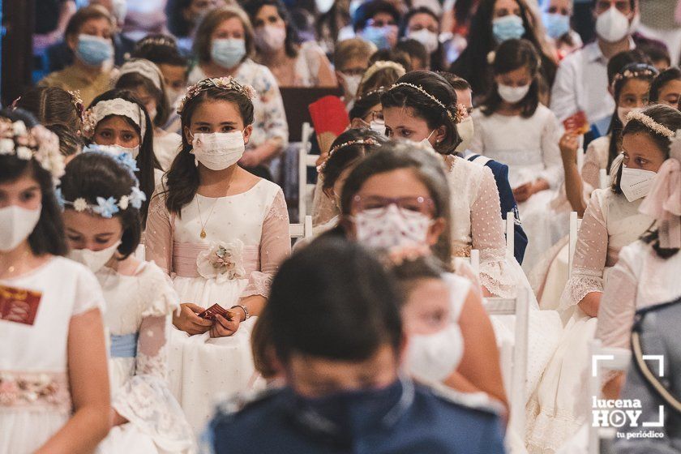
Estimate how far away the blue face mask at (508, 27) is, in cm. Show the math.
Opposite edges: (492, 32), (523, 25)
True span ≈ 19.8 cm
Apparent span = √((523 - 492)² + (32 - 25)²) = 32 px
Focal length ≈ 1920 px
Distance from the camera = focal length × true span / apparent span = 1920 × 19.8 / 32 = 1188.0 cm
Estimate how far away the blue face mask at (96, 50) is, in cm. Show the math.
Opposite edges: (74, 50), (114, 50)
True span ≈ 22.6 cm
Apparent span = 114 - 74 = 40 px
Distance from the camera = focal length × true span / apparent span = 1920 × 22.6 / 40 = 1084.8 cm
